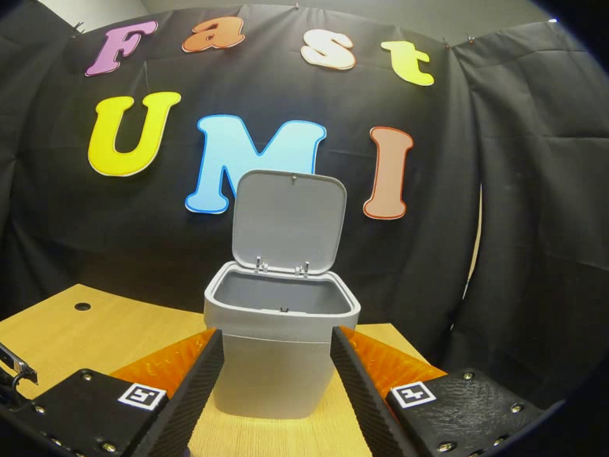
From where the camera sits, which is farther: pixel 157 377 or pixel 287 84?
pixel 287 84

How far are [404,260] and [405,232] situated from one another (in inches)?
4.15

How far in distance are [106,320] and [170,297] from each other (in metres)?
0.226

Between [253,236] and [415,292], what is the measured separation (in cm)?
61.0

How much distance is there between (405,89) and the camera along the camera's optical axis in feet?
2.154

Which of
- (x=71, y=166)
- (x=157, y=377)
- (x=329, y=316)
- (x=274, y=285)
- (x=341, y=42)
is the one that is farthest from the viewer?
(x=341, y=42)

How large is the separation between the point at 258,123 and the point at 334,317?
1.847ft

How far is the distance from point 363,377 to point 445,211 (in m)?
0.761

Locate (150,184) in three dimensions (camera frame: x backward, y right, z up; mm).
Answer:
(-570, -411, 135)

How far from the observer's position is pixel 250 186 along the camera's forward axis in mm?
404

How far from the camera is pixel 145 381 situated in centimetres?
7.0

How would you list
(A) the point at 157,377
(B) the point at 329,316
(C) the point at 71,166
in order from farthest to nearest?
(C) the point at 71,166 → (B) the point at 329,316 → (A) the point at 157,377

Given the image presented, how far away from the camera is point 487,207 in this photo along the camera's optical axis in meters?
0.626

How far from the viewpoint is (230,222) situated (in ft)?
2.018

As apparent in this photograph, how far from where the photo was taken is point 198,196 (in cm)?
58.2

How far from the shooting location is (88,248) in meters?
0.555

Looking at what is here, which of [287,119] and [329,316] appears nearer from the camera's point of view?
[329,316]

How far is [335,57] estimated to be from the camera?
2.041 feet

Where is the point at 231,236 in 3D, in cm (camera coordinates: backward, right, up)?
(-62.3, -18.8, -2.4)

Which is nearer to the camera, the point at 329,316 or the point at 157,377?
the point at 157,377

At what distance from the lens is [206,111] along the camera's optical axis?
572 millimetres

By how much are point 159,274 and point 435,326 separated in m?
0.935

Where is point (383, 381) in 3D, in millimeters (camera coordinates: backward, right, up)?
(-84, 36, -73)
